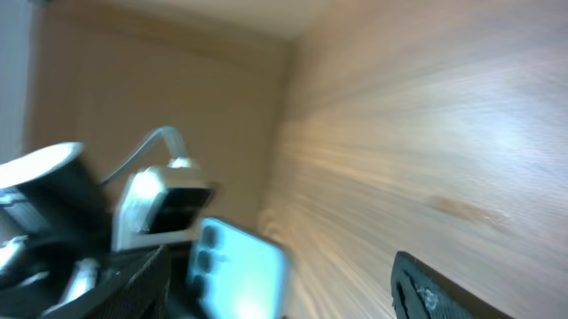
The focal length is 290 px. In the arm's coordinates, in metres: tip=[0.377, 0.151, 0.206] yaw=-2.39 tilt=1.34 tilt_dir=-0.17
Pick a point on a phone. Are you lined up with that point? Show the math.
Phone: pixel (240, 262)
Where the gripper would land if lowered straight down: right of the image
Gap right in the image ≈ -0.076 m
Gap up in the image ≈ 0.009 m
Image right, in the arm's axes = (cos(yaw), sin(yaw)) = (cos(-2.39), sin(-2.39)) = (-0.731, -0.683)
Image up, in the arm's axes = (-sin(yaw), cos(yaw)) = (0.683, -0.731)
Move = gap right * image right + gap up * image up = -0.076 * (-0.731, -0.683) + 0.009 * (0.683, -0.731) = (0.062, 0.045) m
New position = tip + move = (0.377, 0.151) + (0.062, 0.045) = (0.439, 0.196) m
Distance to move = sqrt(0.062^2 + 0.045^2) = 0.077 m
Lined up (within 0.02 m)? 0.077 >= 0.02, so no
